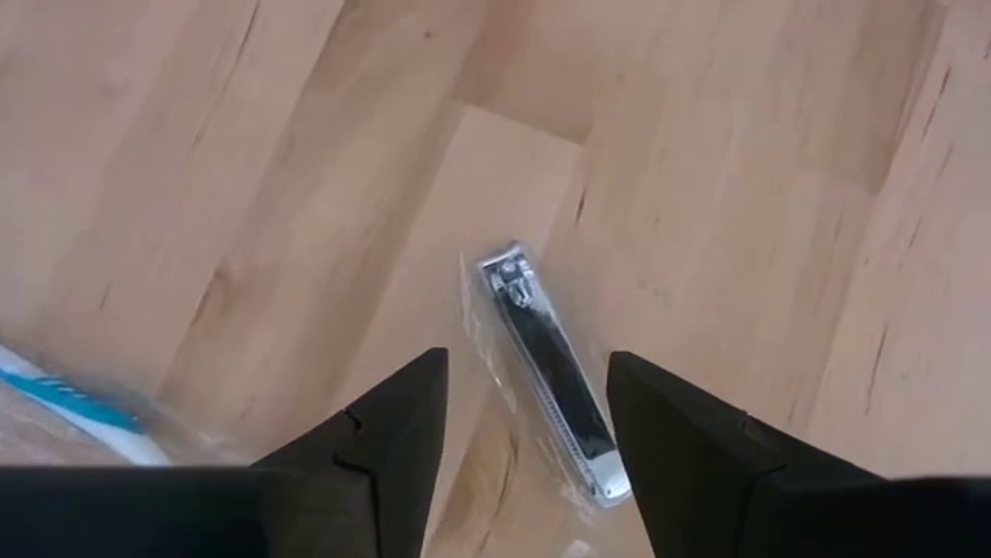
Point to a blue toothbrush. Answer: 64,406
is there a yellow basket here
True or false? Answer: false
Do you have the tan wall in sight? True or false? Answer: false
